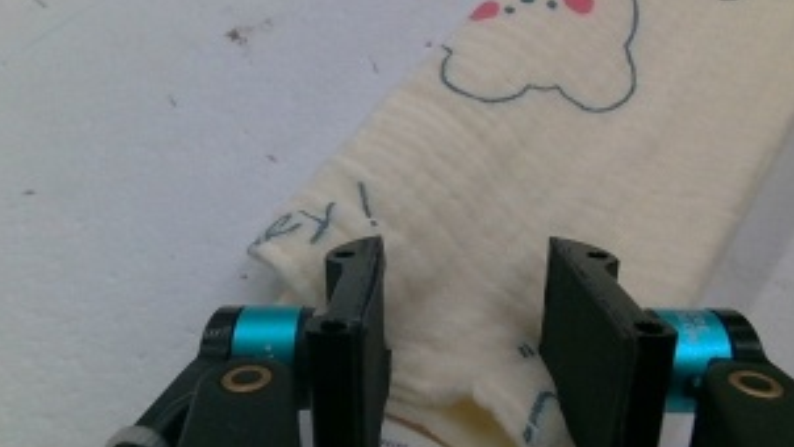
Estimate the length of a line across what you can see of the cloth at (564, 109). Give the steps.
Actual size ≈ 8.1 cm
Opposite edges: (469, 19), (717, 255)
Size in pixels = √((717 - 469)² + (255 - 19)²) = 342 px
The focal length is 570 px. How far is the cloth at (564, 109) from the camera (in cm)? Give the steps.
Depth = focal length × actual size / size in pixels = 570 × 8.1 / 342 = 13.5 cm
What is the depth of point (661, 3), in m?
0.158
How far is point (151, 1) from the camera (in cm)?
16.0
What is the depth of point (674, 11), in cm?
15.7
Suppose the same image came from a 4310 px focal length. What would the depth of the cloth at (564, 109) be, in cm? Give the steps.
Depth = focal length × actual size / size in pixels = 4310 × 8.1 / 342 = 102.1 cm
